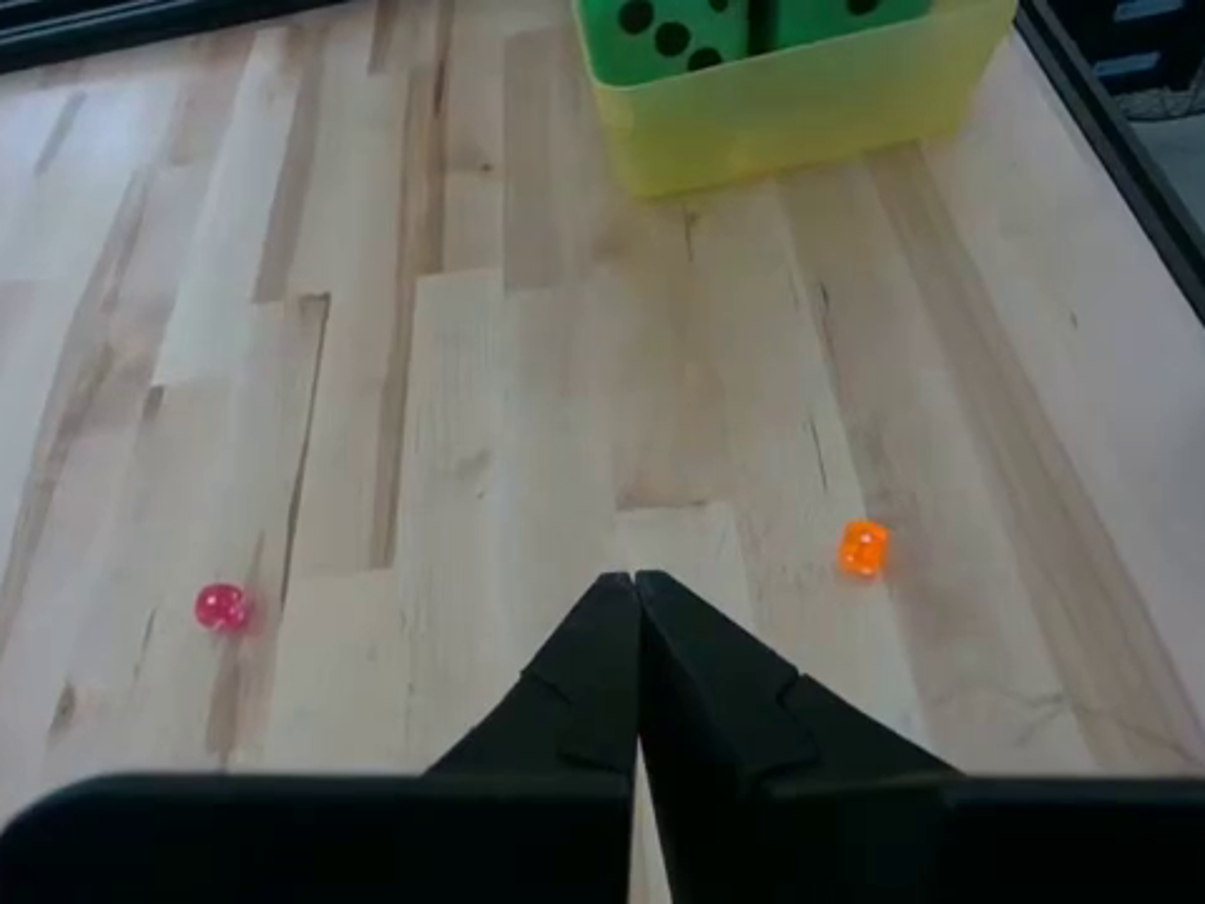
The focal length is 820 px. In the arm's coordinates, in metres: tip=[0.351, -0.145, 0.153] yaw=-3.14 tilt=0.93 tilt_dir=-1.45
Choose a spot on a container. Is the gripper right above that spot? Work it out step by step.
Container: pixel (819, 101)
Going straight down, the gripper lands at: (682, 817)
Offset right in the image ≈ 0.084 m
Offset up in the image ≈ 0.284 m
Image right, in the arm's axes = (cos(yaw), sin(yaw)) = (cos(-3.14), sin(-3.14)) = (-1.000, -0.002)
Image up, in the arm's axes = (-sin(yaw), cos(yaw)) = (0.002, -1.000)
Move = offset right × image right + offset up × image up = 0.084 × (-1.000, -0.002) + 0.284 × (0.002, -1.000) = (-0.083, -0.284) m
New position = tip + move = (0.351, -0.145) + (-0.083, -0.284) = (0.268, -0.429) m
Distance to move = √((-0.083)² + (-0.284)²) = 0.296 m
Lined up (within 0.02 m)? 0.296 ≥ 0.02, so no
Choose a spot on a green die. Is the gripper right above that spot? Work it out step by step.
Green die: pixel (658, 38)
Going straight down, the gripper lands at: (682, 817)
Offset right in the image ≈ 0.017 m (as if seen from straight overhead; perspective puts the point's pixel left of the landing spot)
Offset up in the image ≈ 0.323 m
Image right, in the arm's axes = (cos(yaw), sin(yaw)) = (cos(-3.14), sin(-3.14)) = (-1.000, -0.002)
Image up, in the arm's axes = (-sin(yaw), cos(yaw)) = (0.002, -1.000)
Move = offset right × image right + offset up × image up = 0.017 × (-1.000, -0.002) + 0.323 × (0.002, -1.000) = (-0.016, -0.323) m
New position = tip + move = (0.351, -0.145) + (-0.016, -0.323) = (0.335, -0.468) m
Distance to move = √((-0.016)² + (-0.323)²) = 0.323 m
Lined up (within 0.02 m)? 0.323 ≥ 0.02, so no
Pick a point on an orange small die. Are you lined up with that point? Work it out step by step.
Orange small die: pixel (864, 543)
Going straight down, the gripper lands at: (682, 817)
Offset right in the image ≈ 0.068 m
Offset up in the image ≈ 0.081 m
Image right, in the arm's axes = (cos(yaw), sin(yaw)) = (cos(-3.14), sin(-3.14)) = (-1.000, -0.002)
Image up, in the arm's axes = (-sin(yaw), cos(yaw)) = (0.002, -1.000)
Move = offset right × image right + offset up × image up = 0.068 × (-1.000, -0.002) + 0.081 × (0.002, -1.000) = (-0.068, -0.081) m
New position = tip + move = (0.351, -0.145) + (-0.068, -0.081) = (0.283, -0.226) m
Distance to move = √((-0.068)² + (-0.081)²) = 0.106 m
Lined up (within 0.02 m)? 0.106 ≥ 0.02, so no
